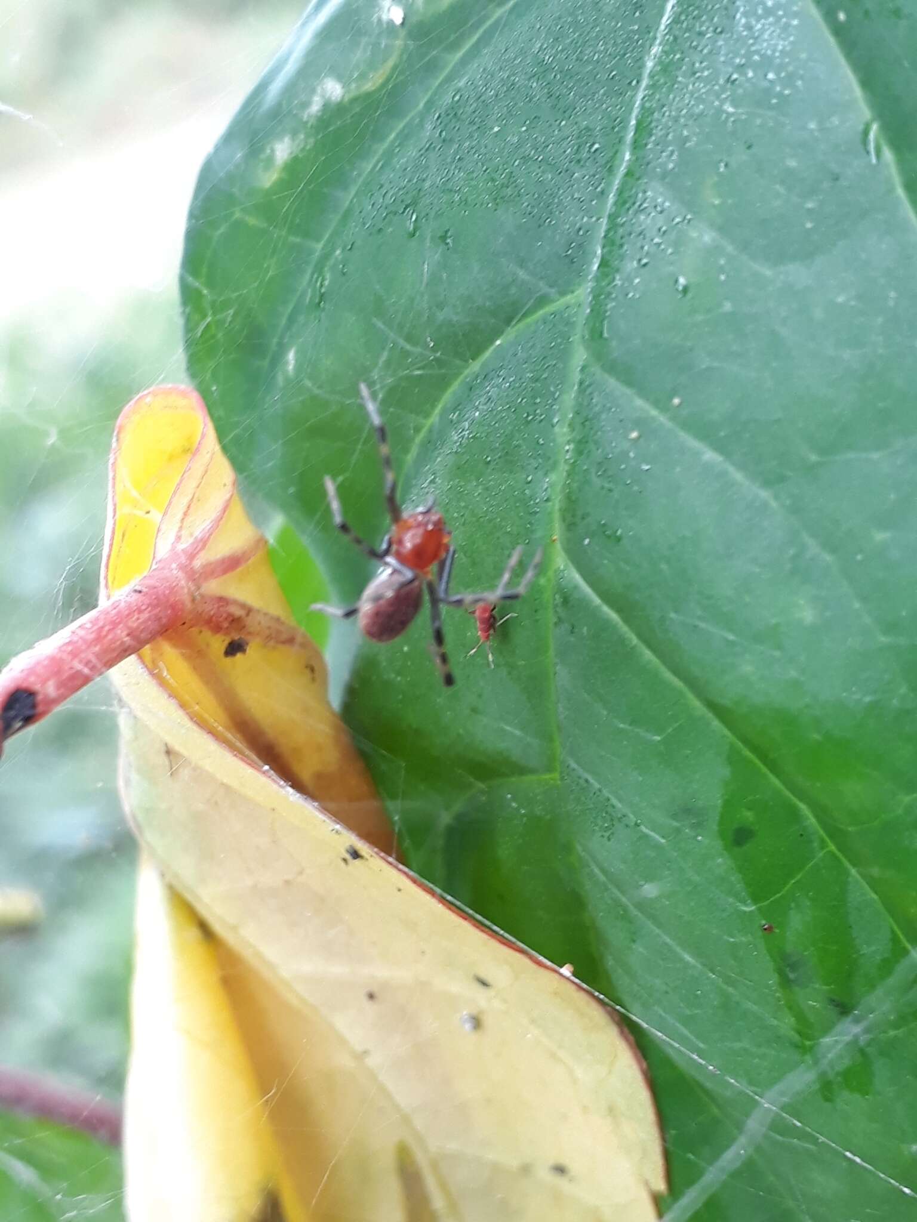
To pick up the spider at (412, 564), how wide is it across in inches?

0.6

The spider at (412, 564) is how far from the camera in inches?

2.8

